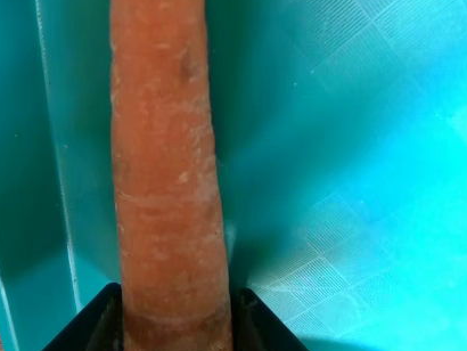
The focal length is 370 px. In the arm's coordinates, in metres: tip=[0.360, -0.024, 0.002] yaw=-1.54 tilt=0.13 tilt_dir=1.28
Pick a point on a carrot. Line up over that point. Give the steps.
Carrot: pixel (177, 317)
Spot straight below the gripper: (176, 302)
Gap right in the picture ≈ 0.002 m
Gap up in the picture ≈ 0.012 m (measured parallel to the ground, though from here the point appears below the landing spot)
Picture right, in the arm's axes = (cos(yaw), sin(yaw)) = (cos(-1.54), sin(-1.54)) = (0.031, -1.000)
Picture up, in the arm's axes = (-sin(yaw), cos(yaw)) = (1.000, 0.031)
Move = gap right · picture right + gap up · picture up = 0.002 · (0.031, -1.000) + 0.012 · (1.000, 0.031) = (0.012, -0.002) m
New position = tip + move = (0.360, -0.024) + (0.012, -0.002) = (0.372, -0.026) m
Length of the move = √(0.012² + (-0.002)²) = 0.012 m
Lined up before moving (within 0.02 m)? 0.012 < 0.02, so yes
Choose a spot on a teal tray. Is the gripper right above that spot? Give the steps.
Teal tray: pixel (377, 62)
Spot straight below the gripper: (176, 302)
Gap right in the picture ≈ 0.038 m
Gap up in the picture ≈ 0.061 m
Picture right, in the arm's axes = (cos(yaw), sin(yaw)) = (cos(-1.54), sin(-1.54)) = (0.031, -1.000)
Picture up, in the arm's axes = (-sin(yaw), cos(yaw)) = (1.000, 0.031)
Move = gap right · picture right + gap up · picture up = 0.038 · (0.031, -1.000) + 0.061 · (1.000, 0.031) = (0.062, -0.036) m
New position = tip + move = (0.360, -0.024) + (0.062, -0.036) = (0.422, -0.060) m
Length of the move = √(0.062² + (-0.036)²) = 0.072 m
Lined up (within 0.02 m)? 0.072 ≥ 0.02, so no
